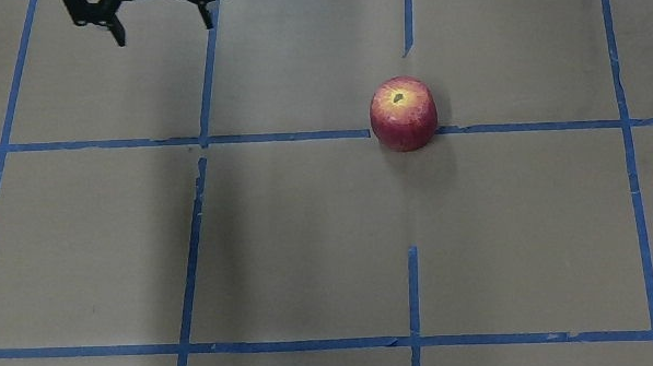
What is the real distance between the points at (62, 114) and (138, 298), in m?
0.254
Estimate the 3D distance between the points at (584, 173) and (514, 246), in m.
0.118
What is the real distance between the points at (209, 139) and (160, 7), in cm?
20.7
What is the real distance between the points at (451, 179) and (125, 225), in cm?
37.0
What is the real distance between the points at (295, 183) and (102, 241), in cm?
22.4
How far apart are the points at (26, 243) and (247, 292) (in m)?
0.263
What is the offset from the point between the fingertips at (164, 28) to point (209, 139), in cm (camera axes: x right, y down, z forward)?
2.2, 11.5, 10.3
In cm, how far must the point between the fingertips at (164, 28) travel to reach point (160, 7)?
20.3
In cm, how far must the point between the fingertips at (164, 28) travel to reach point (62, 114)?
21.6
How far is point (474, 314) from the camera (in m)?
0.795
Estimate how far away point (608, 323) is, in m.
0.780
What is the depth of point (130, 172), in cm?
88.4
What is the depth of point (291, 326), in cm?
80.0
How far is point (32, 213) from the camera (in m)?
0.870
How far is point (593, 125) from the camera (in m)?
0.872
